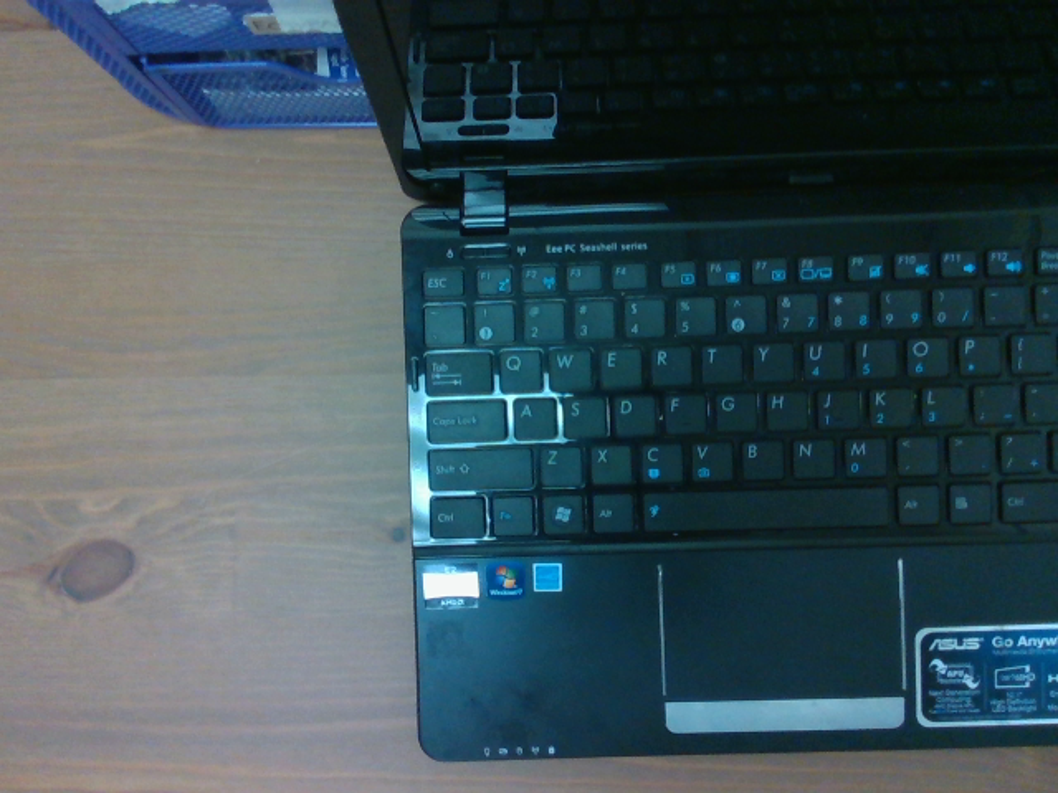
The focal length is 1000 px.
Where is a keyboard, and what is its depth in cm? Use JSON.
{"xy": [728, 397], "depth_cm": 30.5}
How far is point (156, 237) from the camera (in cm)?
34.9
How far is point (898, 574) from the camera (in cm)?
30.1
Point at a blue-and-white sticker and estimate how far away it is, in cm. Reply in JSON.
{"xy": [987, 674], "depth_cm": 30.0}
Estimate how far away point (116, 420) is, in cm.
34.3
